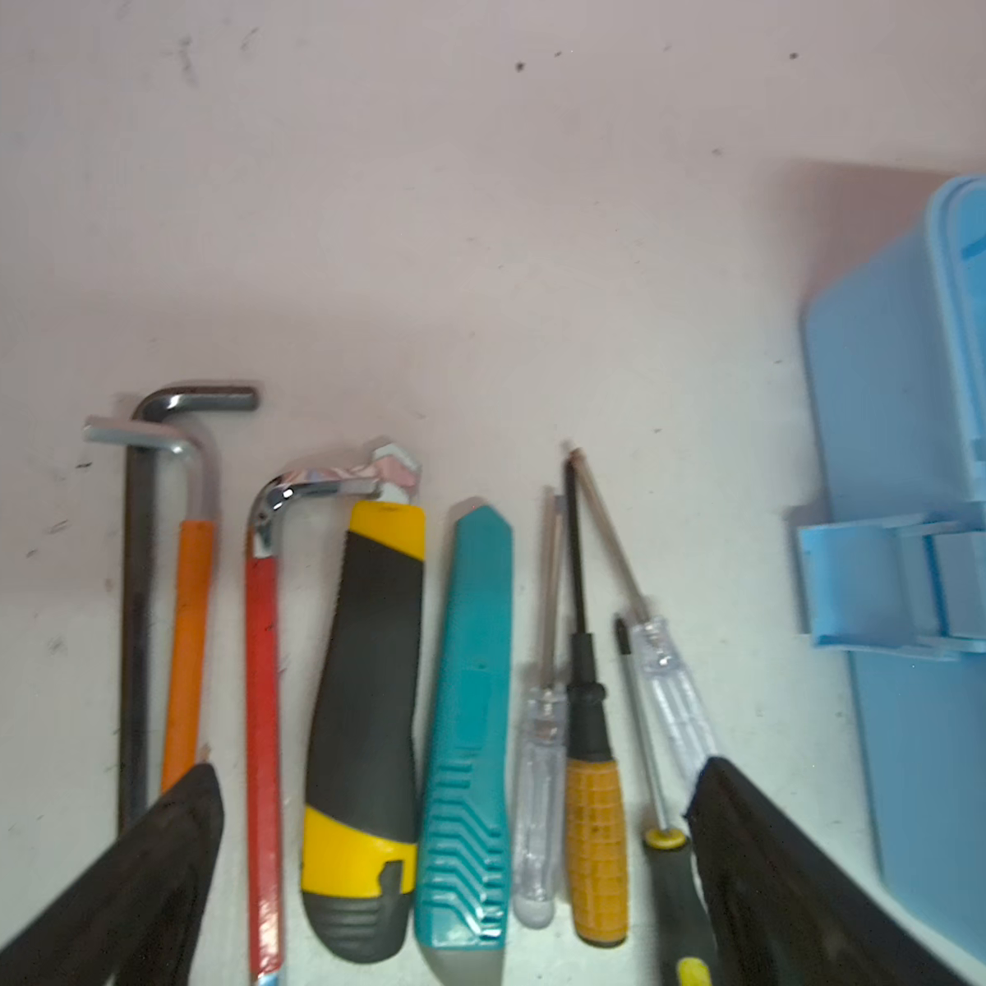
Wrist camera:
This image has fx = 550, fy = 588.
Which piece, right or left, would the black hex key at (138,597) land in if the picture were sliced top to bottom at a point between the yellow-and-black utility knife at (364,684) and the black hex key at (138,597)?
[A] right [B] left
[B] left
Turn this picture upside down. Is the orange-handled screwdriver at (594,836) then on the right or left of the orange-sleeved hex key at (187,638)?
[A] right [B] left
[B] left
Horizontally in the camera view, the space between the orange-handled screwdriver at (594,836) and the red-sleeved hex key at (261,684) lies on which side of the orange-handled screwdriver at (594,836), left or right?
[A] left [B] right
[A] left
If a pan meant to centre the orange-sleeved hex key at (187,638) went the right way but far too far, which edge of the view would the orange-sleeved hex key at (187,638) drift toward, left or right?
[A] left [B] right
[B] right
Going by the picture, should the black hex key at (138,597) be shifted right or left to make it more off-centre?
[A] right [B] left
[B] left
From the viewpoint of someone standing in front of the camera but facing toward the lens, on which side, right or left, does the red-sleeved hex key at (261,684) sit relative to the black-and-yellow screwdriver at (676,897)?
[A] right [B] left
[A] right
